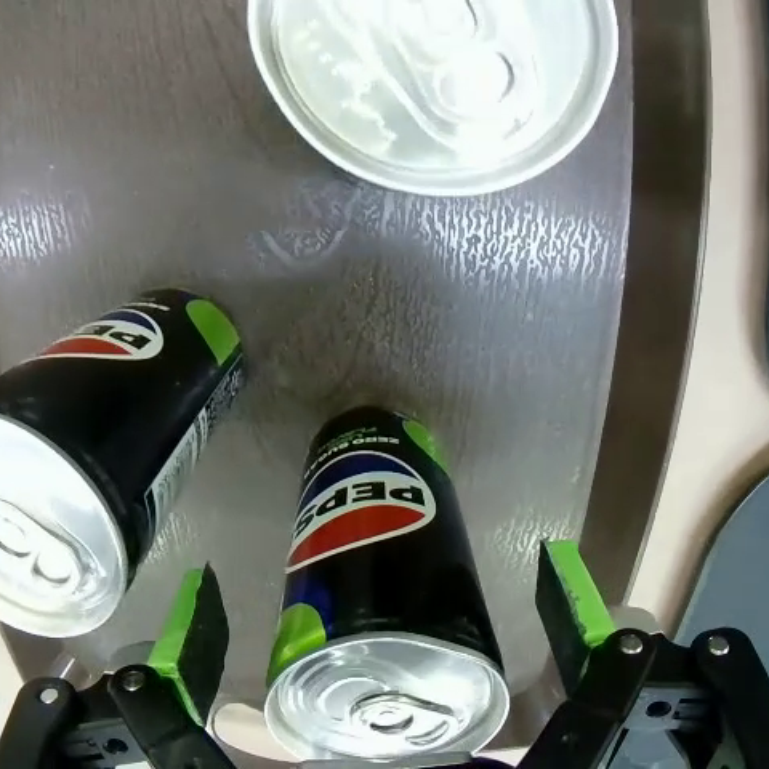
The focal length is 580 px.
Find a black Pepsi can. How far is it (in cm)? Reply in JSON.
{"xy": [382, 595], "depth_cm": 10.9}
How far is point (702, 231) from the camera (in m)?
0.17
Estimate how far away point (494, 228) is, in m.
0.19
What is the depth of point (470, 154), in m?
0.07
